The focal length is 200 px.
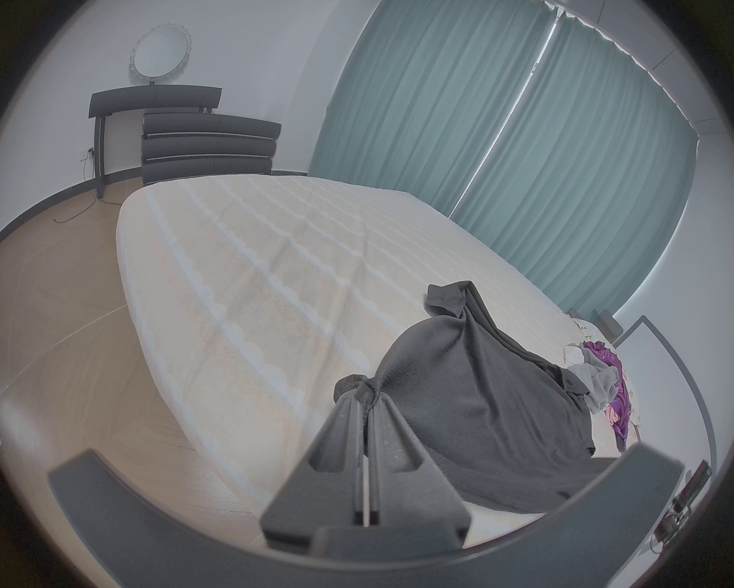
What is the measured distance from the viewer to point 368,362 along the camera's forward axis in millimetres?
198

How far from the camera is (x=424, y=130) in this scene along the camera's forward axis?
130.0cm

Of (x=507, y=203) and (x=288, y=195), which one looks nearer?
(x=288, y=195)

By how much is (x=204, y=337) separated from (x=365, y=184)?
198.0cm

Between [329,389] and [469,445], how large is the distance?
0.490 ft

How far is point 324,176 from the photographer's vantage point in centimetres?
197.9

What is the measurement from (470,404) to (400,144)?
190.5 centimetres

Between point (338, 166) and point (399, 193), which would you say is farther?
point (338, 166)

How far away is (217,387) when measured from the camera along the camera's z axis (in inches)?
4.88

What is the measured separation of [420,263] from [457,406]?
311mm

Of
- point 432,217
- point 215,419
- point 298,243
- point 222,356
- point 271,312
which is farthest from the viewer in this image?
point 432,217

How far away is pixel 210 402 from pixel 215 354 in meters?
0.041

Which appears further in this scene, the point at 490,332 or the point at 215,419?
the point at 490,332

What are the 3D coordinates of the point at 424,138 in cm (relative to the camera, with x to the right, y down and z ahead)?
(47.6, -127.8, 132.9)

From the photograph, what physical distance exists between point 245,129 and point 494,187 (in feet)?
6.820

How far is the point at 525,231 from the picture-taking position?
1217mm

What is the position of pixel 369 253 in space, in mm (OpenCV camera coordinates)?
(5, -74, 361)

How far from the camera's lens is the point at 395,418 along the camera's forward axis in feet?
0.224

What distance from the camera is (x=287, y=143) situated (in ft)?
5.287

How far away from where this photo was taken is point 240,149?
1294 mm

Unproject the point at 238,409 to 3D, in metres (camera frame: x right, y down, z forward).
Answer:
(-0.097, 0.087, 0.121)

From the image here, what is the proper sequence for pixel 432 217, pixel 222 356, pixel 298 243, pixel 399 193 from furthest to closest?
1. pixel 399 193
2. pixel 432 217
3. pixel 298 243
4. pixel 222 356

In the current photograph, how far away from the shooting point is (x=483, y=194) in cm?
128.6
